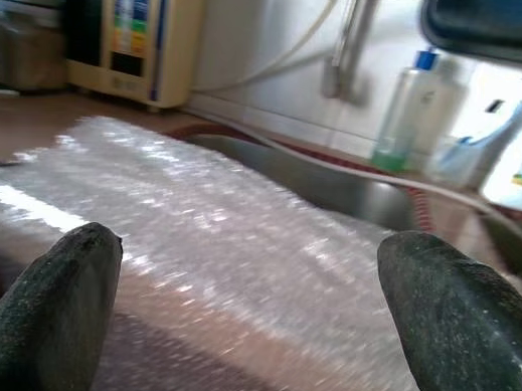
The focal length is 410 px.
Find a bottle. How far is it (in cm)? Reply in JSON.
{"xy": [415, 90], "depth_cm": 65.6}
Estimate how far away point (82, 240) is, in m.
0.085
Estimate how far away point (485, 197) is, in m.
0.675
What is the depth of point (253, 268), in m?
0.311
